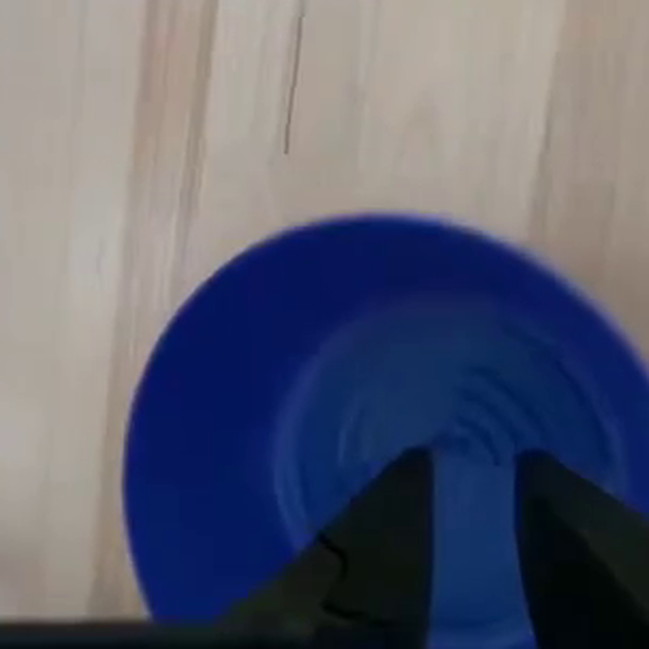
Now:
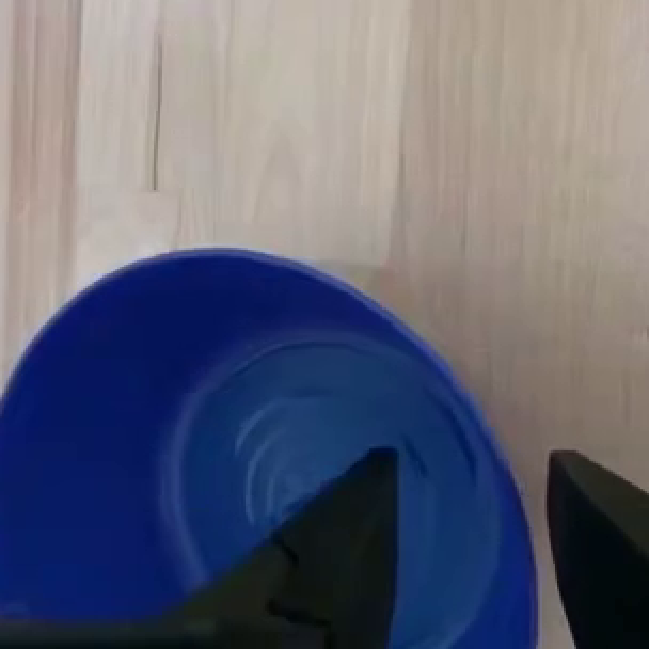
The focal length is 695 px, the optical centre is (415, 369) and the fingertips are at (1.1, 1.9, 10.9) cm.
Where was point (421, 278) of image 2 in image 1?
[561, 253]
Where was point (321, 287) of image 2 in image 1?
[469, 244]
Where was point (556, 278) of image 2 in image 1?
out of view
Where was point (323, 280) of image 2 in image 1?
[473, 236]
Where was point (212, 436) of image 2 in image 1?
[331, 401]
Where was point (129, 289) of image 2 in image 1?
[276, 256]
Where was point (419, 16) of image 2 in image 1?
out of view
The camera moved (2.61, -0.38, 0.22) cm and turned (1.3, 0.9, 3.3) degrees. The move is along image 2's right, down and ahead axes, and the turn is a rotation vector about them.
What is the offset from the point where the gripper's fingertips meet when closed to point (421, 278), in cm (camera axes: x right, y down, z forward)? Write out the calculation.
In image 1: (561, 253)
Lens distortion: small
With the camera's turn undone = (561, 253) rotated by (-1.3, -0.9, -3.3) degrees = (543, 262)
Disparity in x = 543 - 421 = 122 px
Pixels from centre = 543 - 415 = 128 px
Depth = (focal length · move right - pixels from centre · move ahead) / disparity = (695 · 2.61 - 128 · 0.22) / 122 = (1813.95 - 28.16) / 122 = 1785.79 / 122 = 14.6 cm
Right of the camera = (x - centre x) · depth / focal length = (421 - 415) · 14.6 / 695 = 0.1 cm
Down from the camera = (y - centre y) · depth / focal length = (278 - 369) · 14.6 / 695 = -1.9 cm
From the fingertips = (right, down, depth) - fingertips = (0.1, -1.9, 14.6) - (1.1, 1.9, 10.9) = (-1.0, -3.8, 3.7) cm
Between the fingers? no
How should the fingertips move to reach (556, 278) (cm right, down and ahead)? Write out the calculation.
In image 1: out of view, so can't triangulate
Estimated depth ≈ 13.8 cm
Right of the camera = (x - centre x) · depth / focal length = (556 - 415) · 13.8 / 695 = 2.8 cm
Down from the camera = (y - centre y) · depth / focal length = (278 - 369) · 13.8 / 695 = -1.8 cm
From the fingertips = (right, down, depth) - fingertips = (2.8, -1.8, 13.8) - (1.1, 1.9, 10.9) = (1.7, -3.7, 2.9) cm
Between the fingers? no
